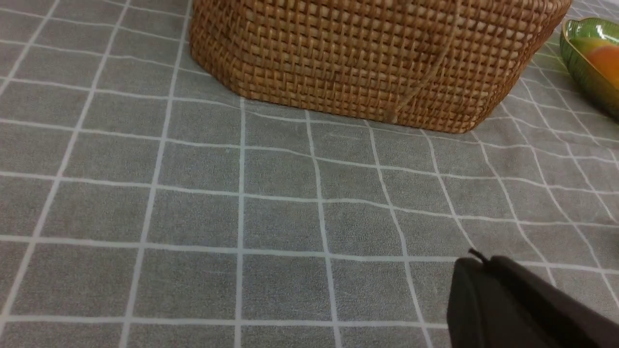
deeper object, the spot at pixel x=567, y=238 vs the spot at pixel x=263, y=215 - The spot at pixel x=567, y=238
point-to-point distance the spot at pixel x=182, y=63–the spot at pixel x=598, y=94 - 43.1cm
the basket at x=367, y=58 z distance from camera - 29.8cm
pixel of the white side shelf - Not in frame
